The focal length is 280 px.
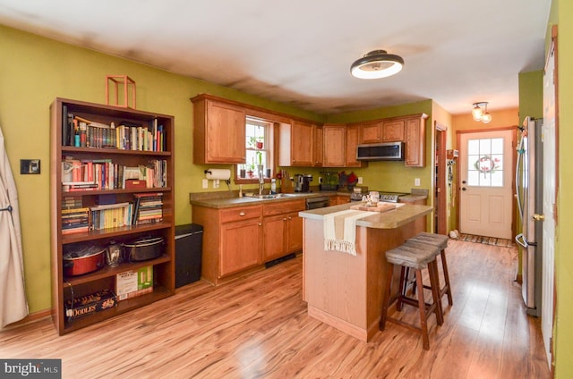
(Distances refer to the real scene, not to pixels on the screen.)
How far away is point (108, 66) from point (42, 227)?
1603mm

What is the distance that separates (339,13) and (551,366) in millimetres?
2659

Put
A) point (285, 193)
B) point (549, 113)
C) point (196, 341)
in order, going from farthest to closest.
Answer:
point (285, 193)
point (196, 341)
point (549, 113)

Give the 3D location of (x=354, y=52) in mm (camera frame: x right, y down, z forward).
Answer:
(661, -1344, 2699)

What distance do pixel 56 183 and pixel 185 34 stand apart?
1.59 m

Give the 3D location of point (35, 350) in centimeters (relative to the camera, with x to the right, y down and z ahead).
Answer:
(-178, 115, 196)

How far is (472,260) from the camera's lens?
12.8 feet

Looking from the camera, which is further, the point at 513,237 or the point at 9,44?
the point at 513,237

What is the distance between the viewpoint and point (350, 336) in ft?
6.94

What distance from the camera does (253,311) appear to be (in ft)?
8.27

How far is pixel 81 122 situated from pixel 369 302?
9.12ft

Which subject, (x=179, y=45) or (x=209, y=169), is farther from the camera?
(x=209, y=169)

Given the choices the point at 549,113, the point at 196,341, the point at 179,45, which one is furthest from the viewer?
the point at 179,45

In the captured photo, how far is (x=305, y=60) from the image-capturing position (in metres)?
2.90

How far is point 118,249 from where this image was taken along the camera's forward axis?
2.60 metres

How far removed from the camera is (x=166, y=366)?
1805 millimetres

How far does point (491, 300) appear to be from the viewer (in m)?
2.69

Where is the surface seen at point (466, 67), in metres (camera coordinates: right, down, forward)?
(1.99, -1.35, 3.05)

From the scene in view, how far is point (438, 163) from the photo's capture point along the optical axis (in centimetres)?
508

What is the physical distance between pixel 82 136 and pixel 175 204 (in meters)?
1.17

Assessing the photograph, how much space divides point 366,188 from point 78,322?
14.6 feet

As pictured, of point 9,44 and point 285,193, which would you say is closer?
point 9,44

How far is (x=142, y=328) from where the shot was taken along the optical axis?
7.33 ft
